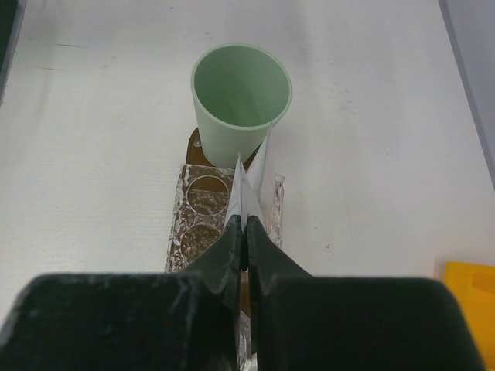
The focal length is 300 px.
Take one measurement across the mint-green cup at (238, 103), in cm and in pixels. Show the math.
Real size ≈ 8.4 cm
Edge pixels: (196, 112), (291, 94)
Size in the image = √((291 − 196)² + (112 − 94)²) = 97 px
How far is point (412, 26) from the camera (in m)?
0.549
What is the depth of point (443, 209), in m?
0.437
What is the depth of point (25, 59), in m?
0.394
